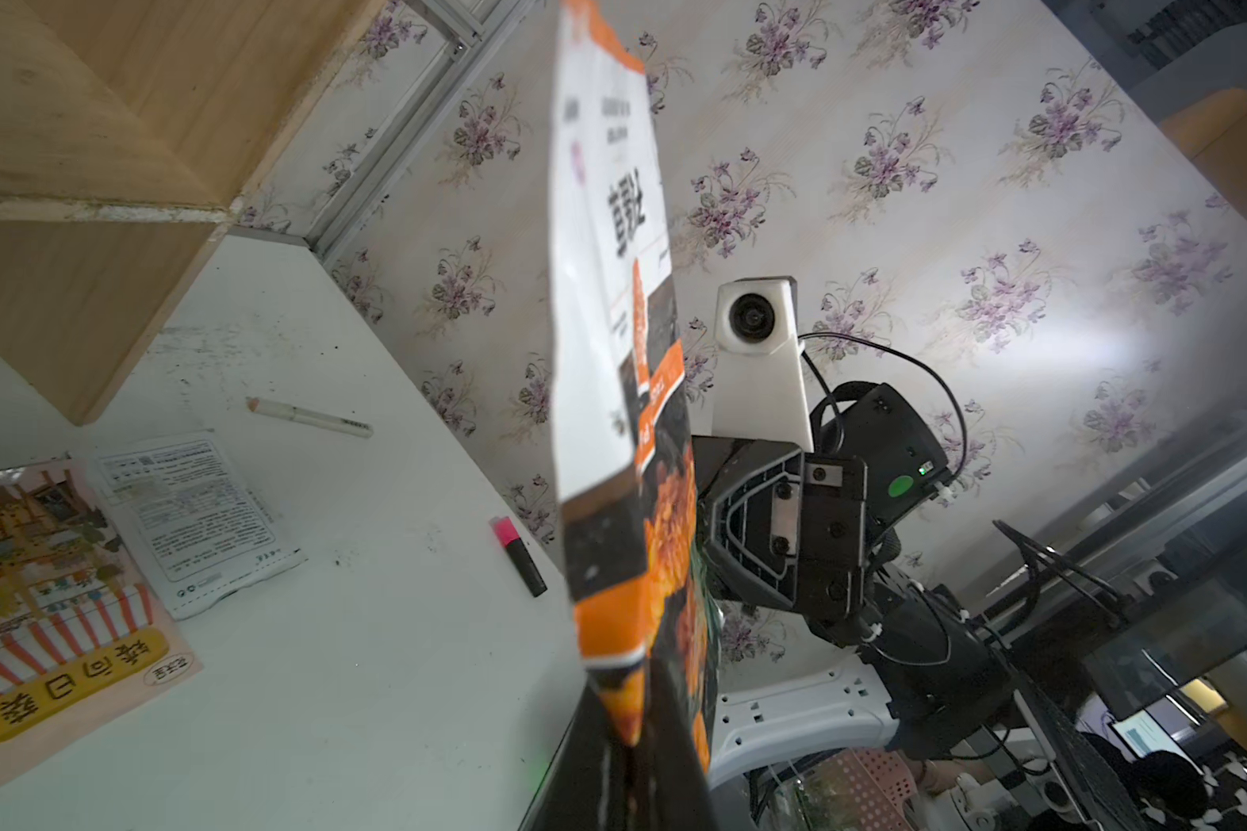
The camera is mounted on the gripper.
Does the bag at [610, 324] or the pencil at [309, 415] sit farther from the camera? pencil
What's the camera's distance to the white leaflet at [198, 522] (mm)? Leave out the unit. 425
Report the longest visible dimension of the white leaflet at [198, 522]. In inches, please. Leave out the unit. 5.5
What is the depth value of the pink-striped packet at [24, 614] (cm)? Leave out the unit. 31.7
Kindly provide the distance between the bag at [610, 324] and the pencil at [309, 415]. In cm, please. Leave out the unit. 61.8
